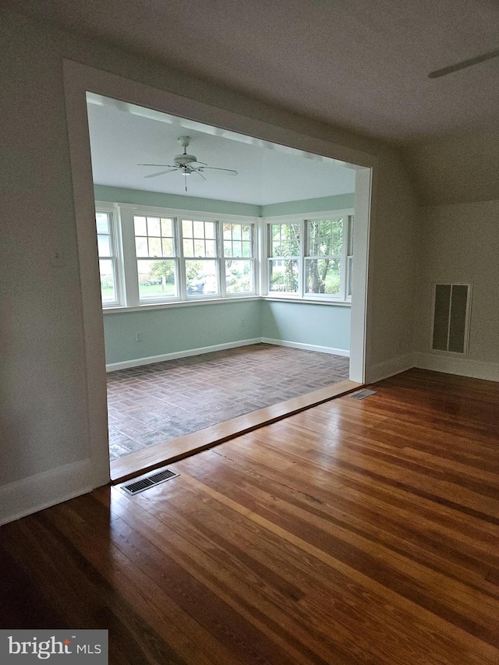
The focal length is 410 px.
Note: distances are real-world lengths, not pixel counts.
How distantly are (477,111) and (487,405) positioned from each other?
8.30 feet

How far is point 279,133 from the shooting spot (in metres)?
3.15

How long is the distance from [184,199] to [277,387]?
3304 mm

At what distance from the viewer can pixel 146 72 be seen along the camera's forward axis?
2.39 m

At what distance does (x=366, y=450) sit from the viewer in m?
2.95

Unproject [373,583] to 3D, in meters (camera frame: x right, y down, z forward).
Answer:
(0.51, 1.04, 1.71)

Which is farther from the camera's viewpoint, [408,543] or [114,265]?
[114,265]

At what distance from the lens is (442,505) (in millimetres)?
2271

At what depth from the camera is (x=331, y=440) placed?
3.13 metres

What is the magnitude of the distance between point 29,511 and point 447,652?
202 centimetres

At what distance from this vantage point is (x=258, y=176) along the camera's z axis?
5016 mm

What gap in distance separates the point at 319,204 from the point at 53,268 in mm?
5003

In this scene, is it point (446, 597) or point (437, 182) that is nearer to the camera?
point (446, 597)

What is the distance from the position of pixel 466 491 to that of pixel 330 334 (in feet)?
13.5

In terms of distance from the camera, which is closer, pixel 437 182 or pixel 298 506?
pixel 298 506

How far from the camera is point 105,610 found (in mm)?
1579

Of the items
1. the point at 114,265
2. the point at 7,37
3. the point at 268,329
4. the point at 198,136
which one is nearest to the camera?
the point at 7,37

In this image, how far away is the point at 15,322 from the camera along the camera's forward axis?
82.0 inches

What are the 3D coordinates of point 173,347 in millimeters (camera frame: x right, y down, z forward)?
(-1149, 224, 6246)

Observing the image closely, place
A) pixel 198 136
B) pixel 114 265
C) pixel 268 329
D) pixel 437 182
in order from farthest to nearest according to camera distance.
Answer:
pixel 268 329, pixel 114 265, pixel 437 182, pixel 198 136

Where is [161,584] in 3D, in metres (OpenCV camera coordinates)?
(-0.36, 1.04, 1.71)

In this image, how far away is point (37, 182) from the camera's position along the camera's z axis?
2.09 metres

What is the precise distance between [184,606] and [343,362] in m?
4.58
